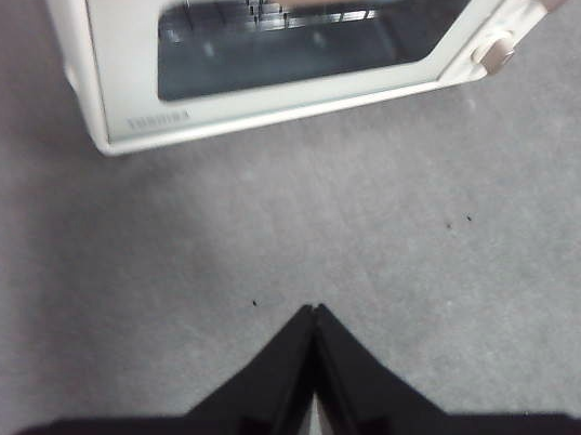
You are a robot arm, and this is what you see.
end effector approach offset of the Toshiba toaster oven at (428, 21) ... 30cm.
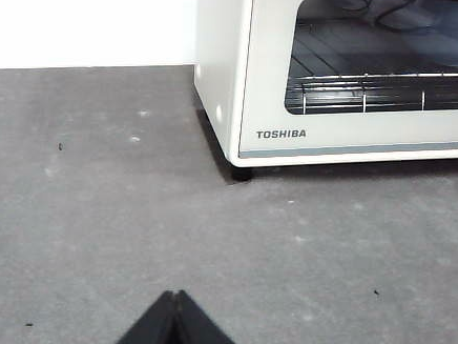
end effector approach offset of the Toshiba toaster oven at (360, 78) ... 29cm.
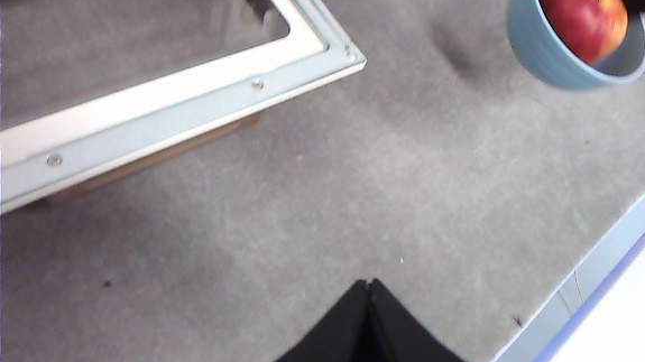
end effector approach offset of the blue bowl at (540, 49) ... 28cm.
